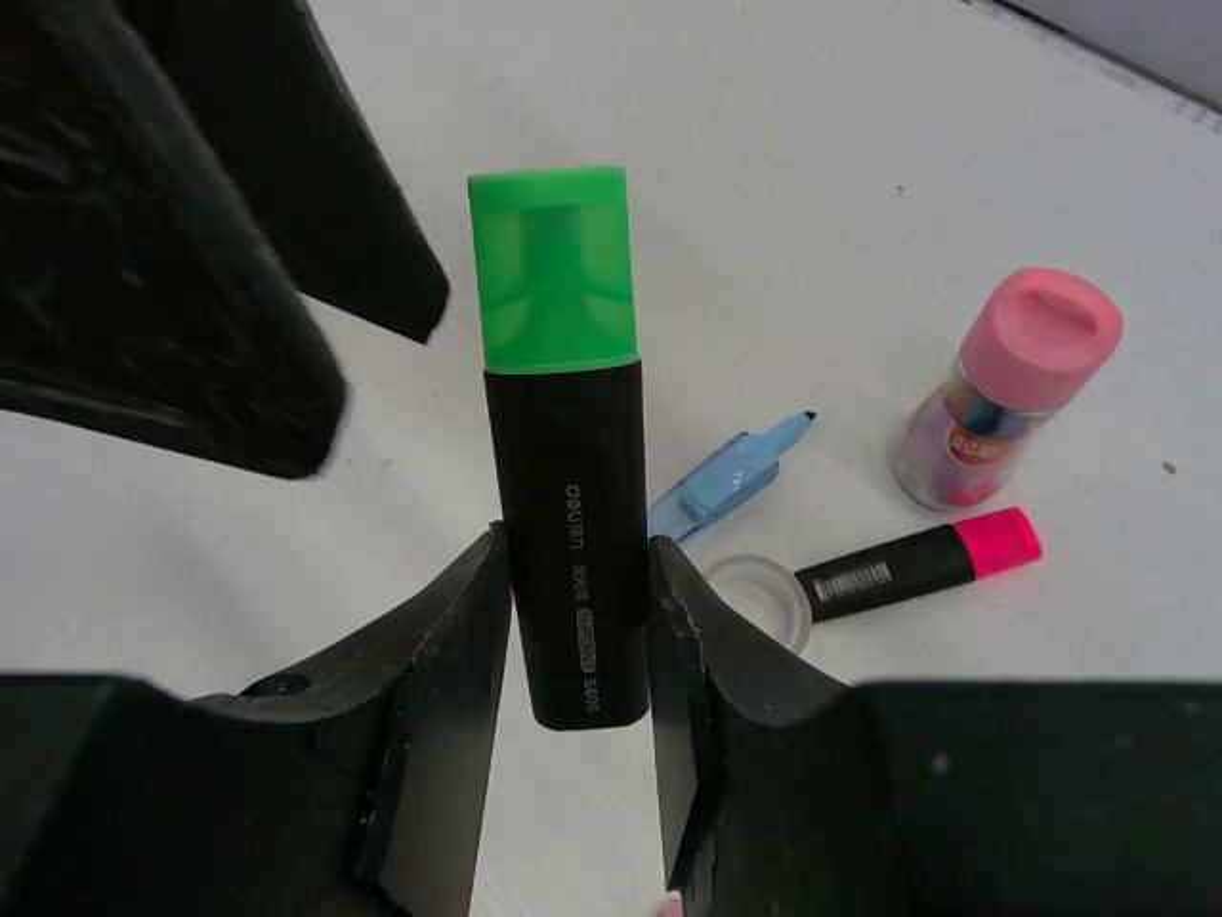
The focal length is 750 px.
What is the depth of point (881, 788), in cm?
3.1
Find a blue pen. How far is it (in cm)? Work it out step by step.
Position in the image: (745, 467)
Edges: (714, 451), (749, 497)
Size in the image = sqrt((749 - 714)^2 + (497 - 451)^2) = 58 px
True size: about 2.7 cm
Distance from the camera = focal length * true size / size in the image = 750 * 2.7 / 58 = 34.9 cm
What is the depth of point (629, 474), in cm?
13.4
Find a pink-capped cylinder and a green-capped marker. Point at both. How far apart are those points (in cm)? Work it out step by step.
Pink-capped cylinder: pixel (1045, 329), depth: about 24.0 cm
Green-capped marker: pixel (554, 253), depth: about 11.8 cm
Difference across the image: about 15.0 cm
Depth difference = 24.0 - 11.8 = 12.2 cm
Straight-line distance = sqrt(difference across the image^2 + depth difference^2) = sqrt(15.0^2 + 12.2^2) = 19.3 cm
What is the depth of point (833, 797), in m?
0.034
